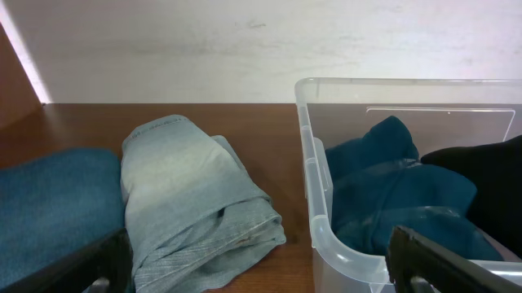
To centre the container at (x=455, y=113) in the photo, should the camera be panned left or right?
Right
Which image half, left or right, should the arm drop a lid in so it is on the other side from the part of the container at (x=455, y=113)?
Left
